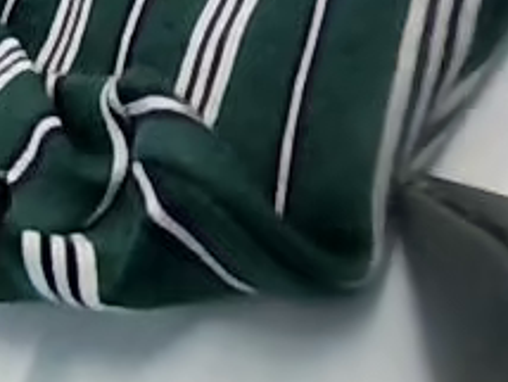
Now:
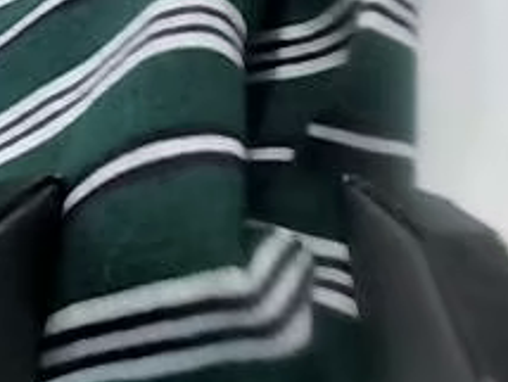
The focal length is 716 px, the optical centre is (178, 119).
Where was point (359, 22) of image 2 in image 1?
moved
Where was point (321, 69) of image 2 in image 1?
moved
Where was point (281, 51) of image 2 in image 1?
moved
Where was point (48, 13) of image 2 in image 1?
moved
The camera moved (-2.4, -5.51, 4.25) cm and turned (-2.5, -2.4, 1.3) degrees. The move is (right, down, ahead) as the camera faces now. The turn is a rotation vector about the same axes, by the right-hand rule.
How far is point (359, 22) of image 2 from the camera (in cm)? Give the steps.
Match in image 1: it moved, so can't triangulate
Depth by eye ≈ 11.2 cm
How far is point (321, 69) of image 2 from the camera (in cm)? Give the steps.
Match in image 1: it moved, so can't triangulate
Depth by eye ≈ 11.1 cm
